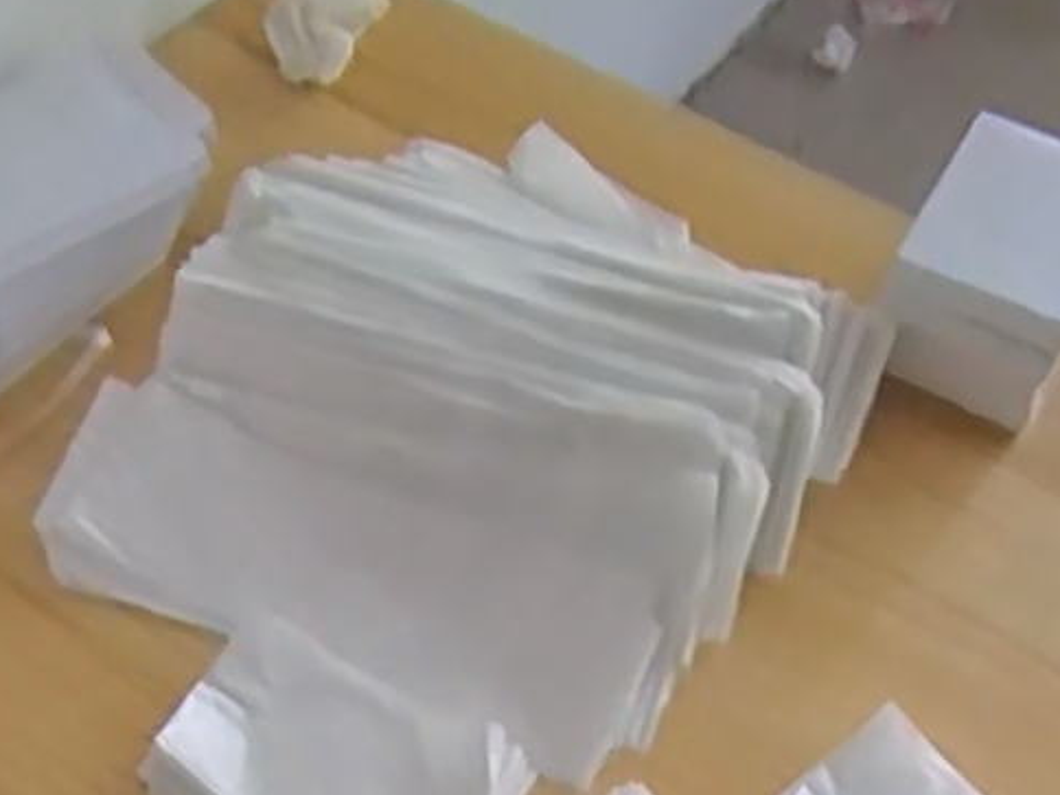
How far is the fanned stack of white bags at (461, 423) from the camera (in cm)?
70.2
